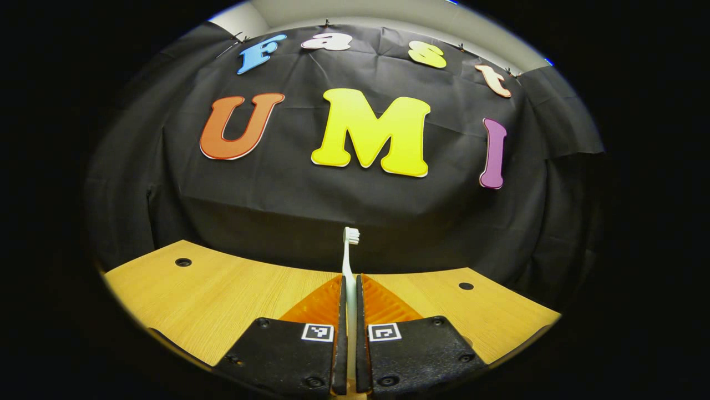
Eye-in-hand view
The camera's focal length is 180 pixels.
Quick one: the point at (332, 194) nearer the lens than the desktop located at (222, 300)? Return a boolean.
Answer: false
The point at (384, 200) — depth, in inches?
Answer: 18.1 inches
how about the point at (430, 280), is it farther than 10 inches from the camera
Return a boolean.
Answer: true
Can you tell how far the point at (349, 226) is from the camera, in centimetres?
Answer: 45.7 centimetres
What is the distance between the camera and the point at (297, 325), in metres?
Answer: 0.061 metres
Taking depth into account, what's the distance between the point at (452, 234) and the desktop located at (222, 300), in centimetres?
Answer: 64.3 centimetres
